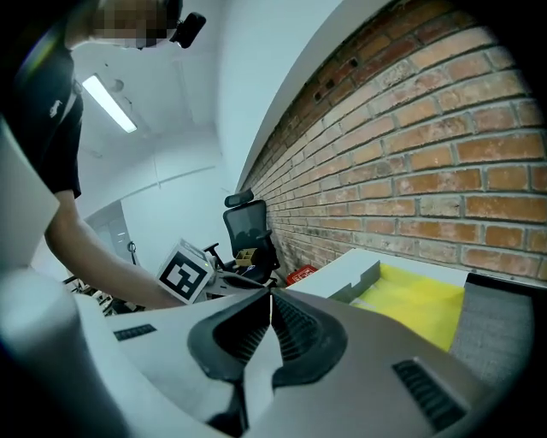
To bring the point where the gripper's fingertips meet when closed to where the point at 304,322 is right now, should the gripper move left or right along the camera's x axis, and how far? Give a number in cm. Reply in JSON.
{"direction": "right", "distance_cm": 2.6}

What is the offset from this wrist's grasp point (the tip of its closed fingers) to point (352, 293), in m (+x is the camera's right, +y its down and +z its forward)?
(0.180, 0.108, 0.131)

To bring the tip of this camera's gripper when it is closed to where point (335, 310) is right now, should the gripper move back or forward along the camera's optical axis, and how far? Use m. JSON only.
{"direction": "back", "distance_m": 0.041}

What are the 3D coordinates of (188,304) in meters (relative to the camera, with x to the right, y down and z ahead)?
(-0.118, 0.114, 0.140)

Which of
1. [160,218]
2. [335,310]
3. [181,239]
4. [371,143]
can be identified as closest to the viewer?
[335,310]

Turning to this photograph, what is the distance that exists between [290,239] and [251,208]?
0.532m

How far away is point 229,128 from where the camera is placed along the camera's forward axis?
1237 millimetres

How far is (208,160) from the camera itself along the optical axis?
89.63 inches

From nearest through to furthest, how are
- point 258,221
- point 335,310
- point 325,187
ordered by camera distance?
point 335,310
point 325,187
point 258,221

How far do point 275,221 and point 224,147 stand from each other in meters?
1.604

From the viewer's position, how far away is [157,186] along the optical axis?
197.1 cm

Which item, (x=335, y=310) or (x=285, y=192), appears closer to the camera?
(x=335, y=310)

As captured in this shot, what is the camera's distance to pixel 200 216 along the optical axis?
2290 mm

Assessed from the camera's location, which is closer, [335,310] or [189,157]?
[335,310]

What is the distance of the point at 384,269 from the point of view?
0.249m

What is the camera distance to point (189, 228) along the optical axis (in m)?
2.226

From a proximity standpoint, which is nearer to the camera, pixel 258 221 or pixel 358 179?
pixel 358 179

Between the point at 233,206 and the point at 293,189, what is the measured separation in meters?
0.798

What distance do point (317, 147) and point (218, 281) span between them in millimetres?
585

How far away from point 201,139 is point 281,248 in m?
2.671

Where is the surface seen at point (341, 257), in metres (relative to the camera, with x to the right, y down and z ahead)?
(0.246, 0.136, 0.434)

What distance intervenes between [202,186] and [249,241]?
5.677 feet

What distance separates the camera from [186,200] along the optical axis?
2.189 metres

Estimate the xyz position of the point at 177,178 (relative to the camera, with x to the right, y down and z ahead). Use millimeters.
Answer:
(-1882, -824, 2100)

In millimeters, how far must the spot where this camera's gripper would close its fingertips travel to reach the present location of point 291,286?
303

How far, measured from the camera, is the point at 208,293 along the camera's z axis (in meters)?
0.163

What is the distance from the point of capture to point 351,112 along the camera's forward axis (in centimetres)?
30.3
